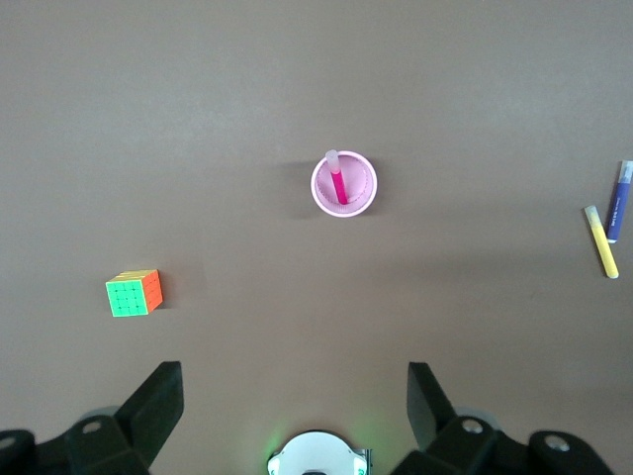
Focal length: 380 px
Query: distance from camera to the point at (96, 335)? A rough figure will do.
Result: Around 0.69 m.
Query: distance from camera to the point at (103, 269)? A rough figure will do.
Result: Around 0.66 m.
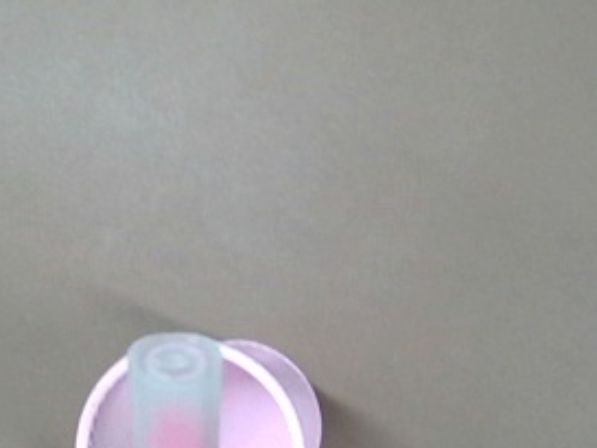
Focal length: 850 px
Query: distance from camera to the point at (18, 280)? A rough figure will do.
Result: Around 0.43 m.
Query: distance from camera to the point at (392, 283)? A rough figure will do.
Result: Around 0.40 m.
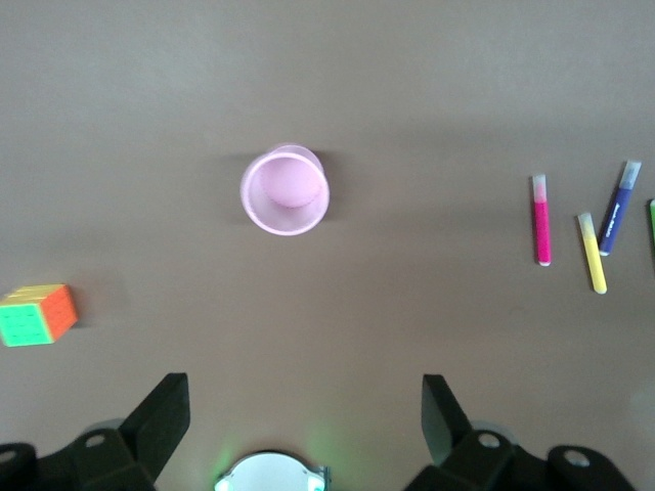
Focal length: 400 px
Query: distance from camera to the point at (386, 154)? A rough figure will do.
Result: Around 0.50 m.
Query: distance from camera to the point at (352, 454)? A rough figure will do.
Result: Around 0.68 m.
